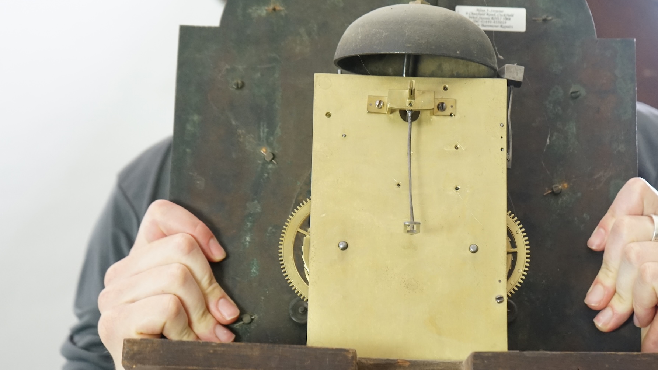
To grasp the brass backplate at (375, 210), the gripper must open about 118 millimetres.
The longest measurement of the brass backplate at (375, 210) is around 170 millimetres.
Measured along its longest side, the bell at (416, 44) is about 96 millimetres.
